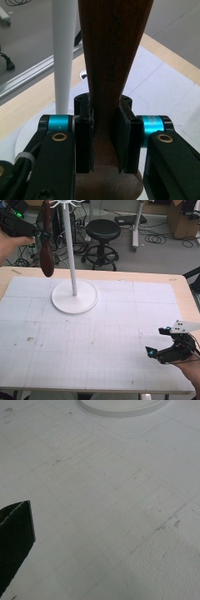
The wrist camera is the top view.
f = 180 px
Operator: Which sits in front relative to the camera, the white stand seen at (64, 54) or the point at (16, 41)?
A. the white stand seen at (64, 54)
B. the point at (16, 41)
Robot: A.
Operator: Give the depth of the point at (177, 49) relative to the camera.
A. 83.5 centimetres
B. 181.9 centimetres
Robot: B.
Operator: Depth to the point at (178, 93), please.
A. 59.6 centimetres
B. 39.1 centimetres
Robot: A.
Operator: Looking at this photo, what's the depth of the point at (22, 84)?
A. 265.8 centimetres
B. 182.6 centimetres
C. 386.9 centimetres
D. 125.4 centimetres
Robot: D.
